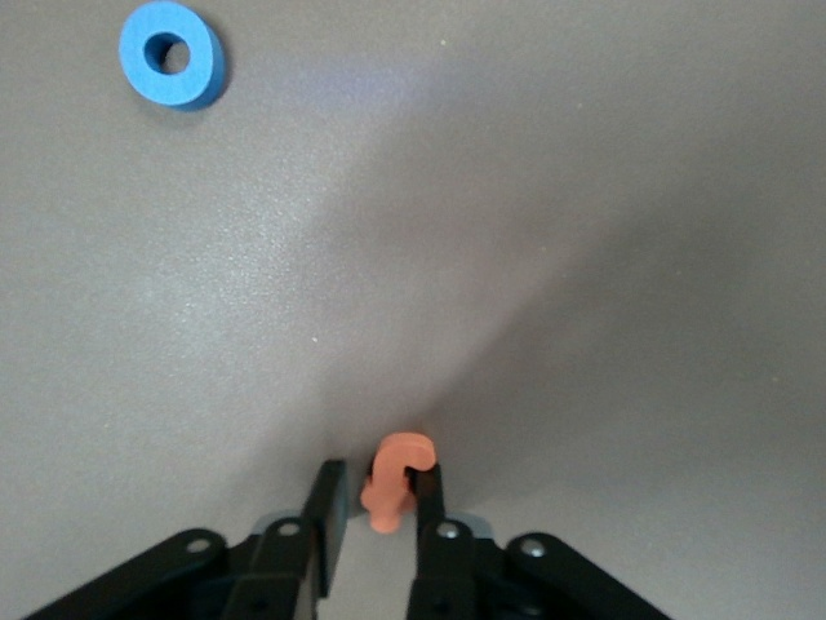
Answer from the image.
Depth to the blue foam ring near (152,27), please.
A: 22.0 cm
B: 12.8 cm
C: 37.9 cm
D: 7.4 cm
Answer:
B
